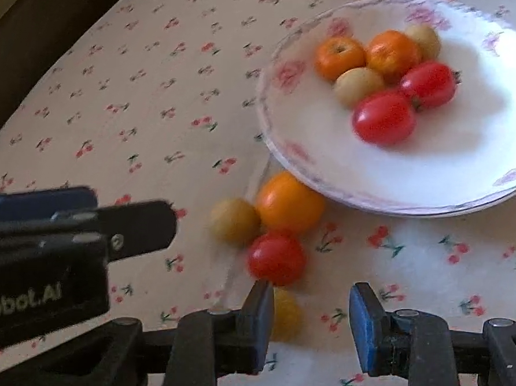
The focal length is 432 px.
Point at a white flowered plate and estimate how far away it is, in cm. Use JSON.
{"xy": [468, 172], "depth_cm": 22.9}
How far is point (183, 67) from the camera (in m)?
0.324
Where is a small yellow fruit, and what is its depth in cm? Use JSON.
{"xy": [289, 315], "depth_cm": 19.7}
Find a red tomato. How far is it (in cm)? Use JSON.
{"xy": [277, 257], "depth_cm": 20.5}
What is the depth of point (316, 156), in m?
0.245
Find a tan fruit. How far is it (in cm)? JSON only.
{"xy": [234, 220], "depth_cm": 21.8}
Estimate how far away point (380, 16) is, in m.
0.292
